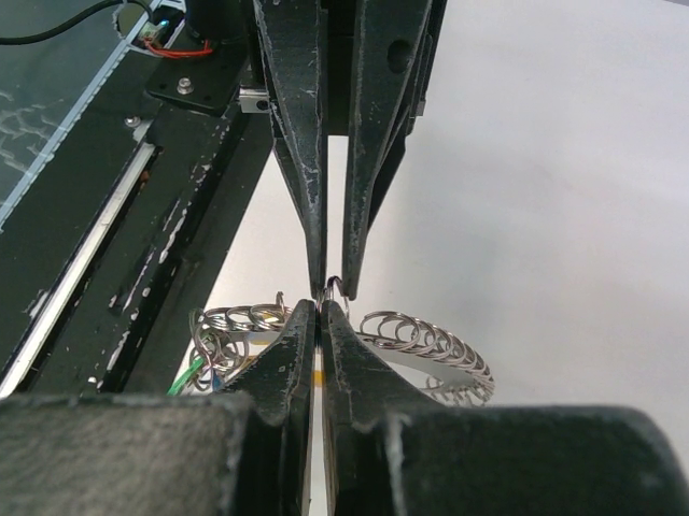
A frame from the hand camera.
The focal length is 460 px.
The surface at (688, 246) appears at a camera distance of 15.2in.
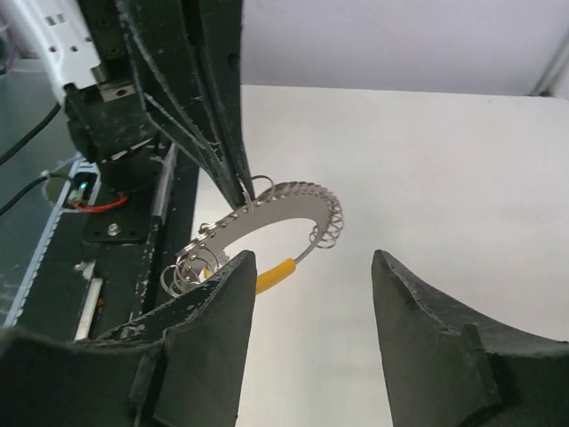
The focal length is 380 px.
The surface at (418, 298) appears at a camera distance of 3.6in.
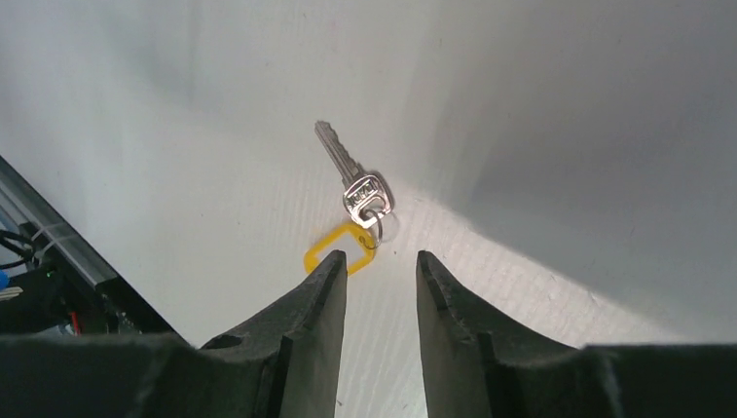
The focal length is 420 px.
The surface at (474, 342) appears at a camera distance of 2.8in.
